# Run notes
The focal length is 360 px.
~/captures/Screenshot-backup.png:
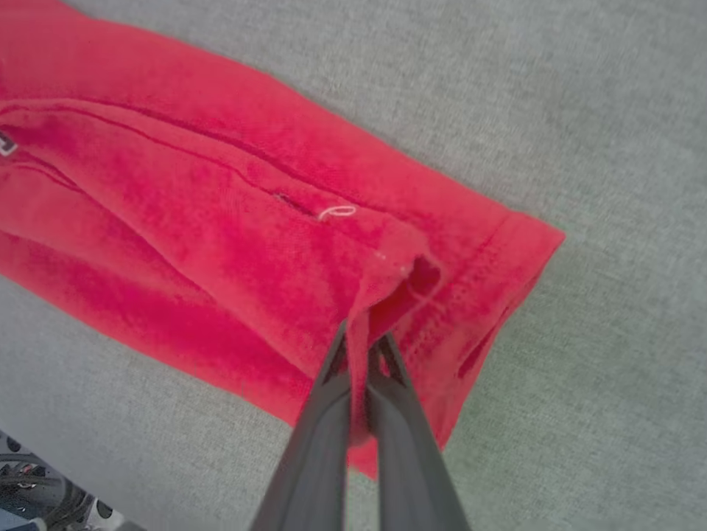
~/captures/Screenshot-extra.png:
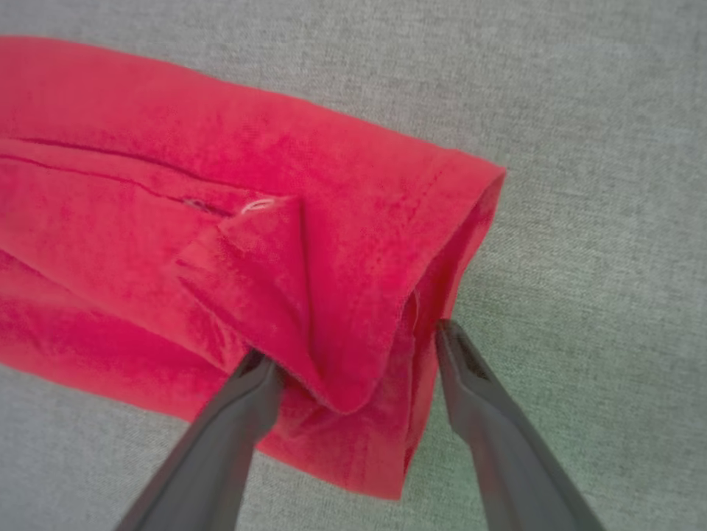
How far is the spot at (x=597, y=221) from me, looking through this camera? 110 millimeters
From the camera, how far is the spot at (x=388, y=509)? 122 millimeters
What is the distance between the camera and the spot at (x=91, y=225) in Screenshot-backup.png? 156 millimeters
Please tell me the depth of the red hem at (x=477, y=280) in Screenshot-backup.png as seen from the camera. 127 millimeters
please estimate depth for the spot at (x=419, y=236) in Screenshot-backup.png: 128 millimeters
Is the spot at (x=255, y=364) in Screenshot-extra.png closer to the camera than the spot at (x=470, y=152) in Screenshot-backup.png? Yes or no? yes
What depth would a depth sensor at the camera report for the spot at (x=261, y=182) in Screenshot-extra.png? 114 millimeters
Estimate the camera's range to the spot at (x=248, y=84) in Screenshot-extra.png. 130 millimeters
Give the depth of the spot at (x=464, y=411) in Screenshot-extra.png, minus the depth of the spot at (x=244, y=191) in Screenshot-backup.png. -61 millimeters
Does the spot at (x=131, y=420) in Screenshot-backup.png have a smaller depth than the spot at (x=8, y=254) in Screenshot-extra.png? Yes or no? no
